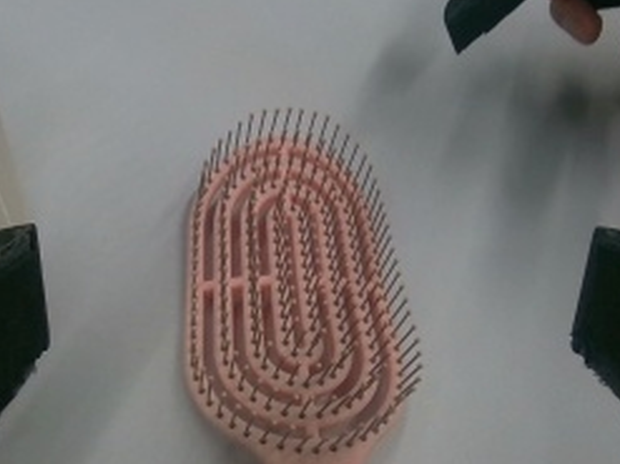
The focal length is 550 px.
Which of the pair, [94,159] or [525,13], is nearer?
[94,159]

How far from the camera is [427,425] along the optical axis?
0.600 ft

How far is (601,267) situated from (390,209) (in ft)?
0.484

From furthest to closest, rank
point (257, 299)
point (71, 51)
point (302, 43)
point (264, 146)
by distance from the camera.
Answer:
point (302, 43), point (71, 51), point (264, 146), point (257, 299)

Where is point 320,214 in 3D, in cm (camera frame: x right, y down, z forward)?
(0.3, -0.7, 20.7)

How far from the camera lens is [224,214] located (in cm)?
20.2

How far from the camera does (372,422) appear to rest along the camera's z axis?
0.157 meters

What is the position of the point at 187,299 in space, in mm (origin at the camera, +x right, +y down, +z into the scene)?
(-43, 23, 187)

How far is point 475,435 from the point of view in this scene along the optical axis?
184 millimetres

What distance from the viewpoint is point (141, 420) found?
16.7cm

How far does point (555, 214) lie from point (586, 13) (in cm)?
8.4

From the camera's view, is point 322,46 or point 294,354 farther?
point 322,46

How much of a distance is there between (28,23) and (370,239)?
209 mm

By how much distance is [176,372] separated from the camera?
0.177 m

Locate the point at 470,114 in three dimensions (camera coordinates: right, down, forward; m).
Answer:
(0.079, -0.059, 0.277)

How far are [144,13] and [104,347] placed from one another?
7.51 inches

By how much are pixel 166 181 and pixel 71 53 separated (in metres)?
0.097

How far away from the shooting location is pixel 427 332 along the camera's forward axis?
0.664 feet

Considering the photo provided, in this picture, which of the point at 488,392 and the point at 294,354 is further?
the point at 488,392

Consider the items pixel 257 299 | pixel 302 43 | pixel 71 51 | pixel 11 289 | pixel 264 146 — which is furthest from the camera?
pixel 302 43

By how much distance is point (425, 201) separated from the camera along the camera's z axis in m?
0.238

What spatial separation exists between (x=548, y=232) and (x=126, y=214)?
6.89 inches

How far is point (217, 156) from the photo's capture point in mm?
233
